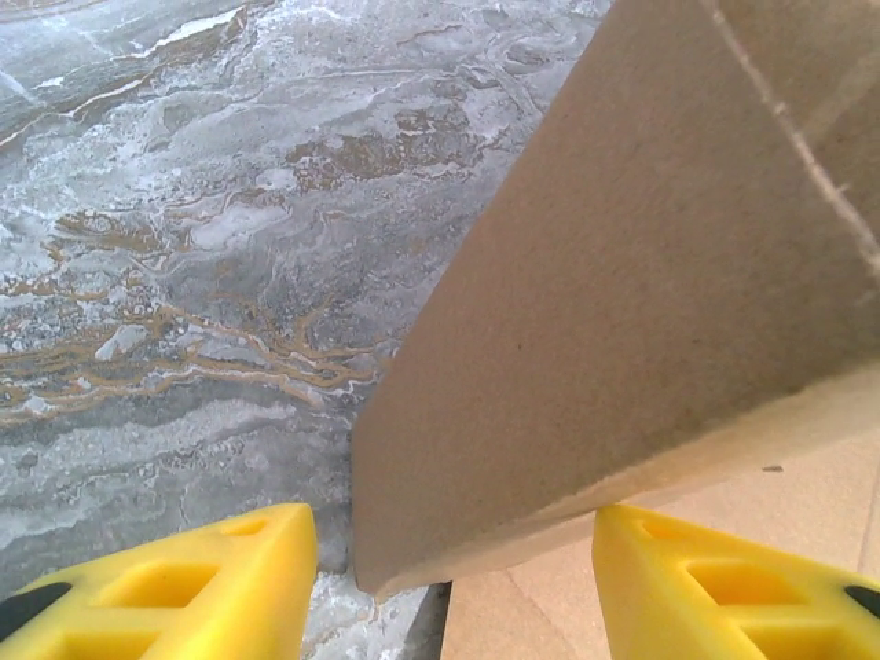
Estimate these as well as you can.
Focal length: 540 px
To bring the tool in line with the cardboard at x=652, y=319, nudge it right.
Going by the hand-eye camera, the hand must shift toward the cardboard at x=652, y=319 up.
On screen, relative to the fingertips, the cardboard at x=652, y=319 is higher.
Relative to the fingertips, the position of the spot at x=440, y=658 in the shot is lower.
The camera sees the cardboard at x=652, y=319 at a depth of 6 cm.
